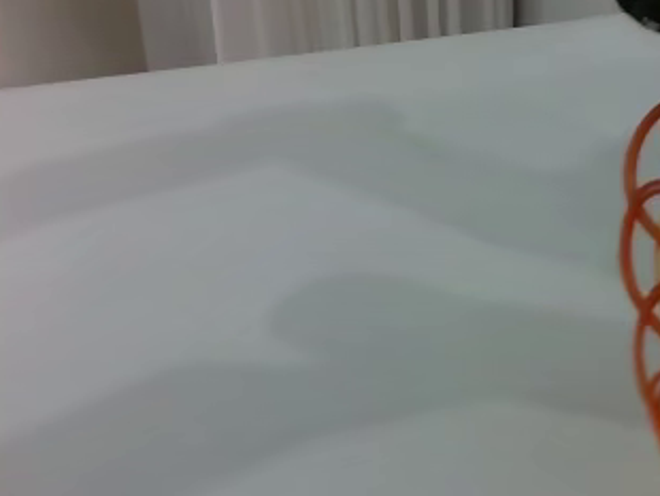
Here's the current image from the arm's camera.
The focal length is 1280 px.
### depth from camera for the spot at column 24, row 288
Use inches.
approx. 19.9 inches

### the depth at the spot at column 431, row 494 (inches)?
approx. 14.5 inches

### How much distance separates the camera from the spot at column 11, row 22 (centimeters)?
approx. 208.6 centimeters

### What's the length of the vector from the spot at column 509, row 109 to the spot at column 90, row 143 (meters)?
approx. 0.203 meters

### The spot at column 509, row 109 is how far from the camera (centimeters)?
approx. 64.3 centimeters

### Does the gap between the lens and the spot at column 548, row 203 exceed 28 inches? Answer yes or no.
no

